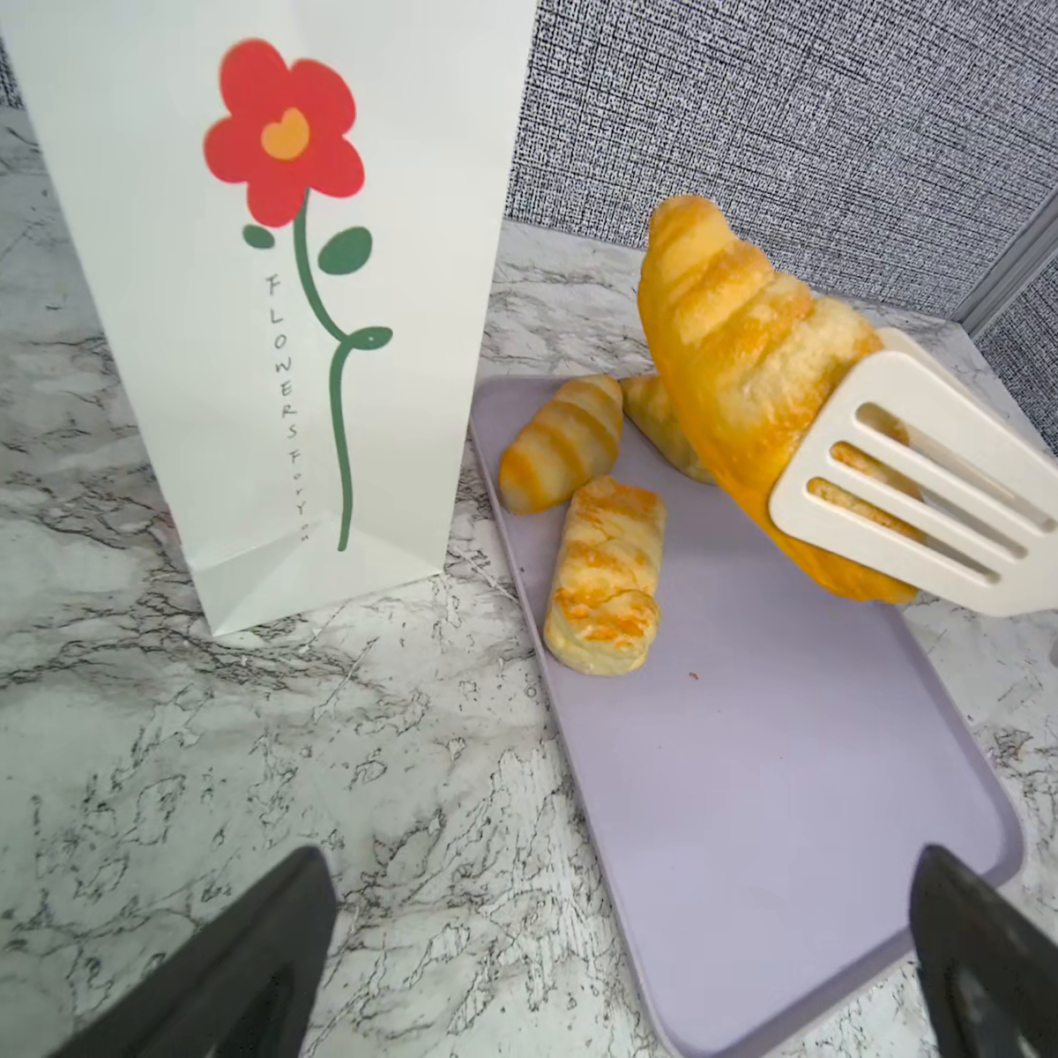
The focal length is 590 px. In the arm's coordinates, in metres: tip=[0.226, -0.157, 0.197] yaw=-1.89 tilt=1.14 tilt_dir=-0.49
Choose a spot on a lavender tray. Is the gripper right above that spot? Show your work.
Lavender tray: at (776, 762)
Going straight down, the gripper lands at: (441, 965)
Error right in the picture ≈ 0.171 m
Error up in the picture ≈ 0.092 m
Picture right, in the arm's axes = (cos(yaw), sin(yaw)) = (cos(-1.89), sin(-1.89)) = (-0.314, -0.949)
Picture up, in the arm's axes = (-sin(yaw), cos(yaw)) = (0.949, -0.314)
Move = error right × picture right + error up × picture up = 0.171 × (-0.314, -0.949) + 0.092 × (0.949, -0.314) = (0.034, -0.191) m
Goal = tip + move = (0.226, -0.157) + (0.034, -0.191) = (0.260, -0.348) m
Length of the move = √(0.034² + (-0.191)²) = 0.194 m
Lined up (within 0.02 m)? 0.194 ≥ 0.02, so no
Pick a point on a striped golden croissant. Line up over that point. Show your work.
Striped golden croissant: at (564, 450)
Going straight down, the gripper lands at: (441, 965)
Error right in the picture ≈ 0.029 m
Error up in the picture ≈ 0.244 m
Picture right, in the arm's axes = (cos(yaw), sin(yaw)) = (cos(-1.89), sin(-1.89)) = (-0.314, -0.949)
Picture up, in the arm's axes = (-sin(yaw), cos(yaw)) = (0.949, -0.314)
Move = error right × picture right + error up × picture up = 0.029 × (-0.314, -0.949) + 0.244 × (0.949, -0.314) = (0.222, -0.104) m
Goal = tip + move = (0.226, -0.157) + (0.222, -0.104) = (0.448, -0.261) m
Length of the move = √(0.222² + (-0.104)²) = 0.245 m
Lined up already (within 0.02 m)? 0.245 ≥ 0.02, so no
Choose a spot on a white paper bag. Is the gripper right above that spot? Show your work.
White paper bag: at (276, 145)
Going straight down, the gripper lands at: (441, 965)
Error right in the picture ≈ -0.091 m
Error up in the picture ≈ 0.143 m
Picture right, in the arm's axes = (cos(yaw), sin(yaw)) = (cos(-1.89), sin(-1.89)) = (-0.314, -0.949)
Picture up, in the arm's axes = (-sin(yaw), cos(yaw)) = (0.949, -0.314)
Move = error right × picture right + error up × picture up = -0.091 × (-0.314, -0.949) + 0.143 × (0.949, -0.314) = (0.164, 0.041) m
Goal = tip + move = (0.226, -0.157) + (0.164, 0.041) = (0.390, -0.116) m
Length of the move = √(0.164² + 0.041²) = 0.169 m
Lined up (within 0.02 m)? 0.169 ≥ 0.02, so no
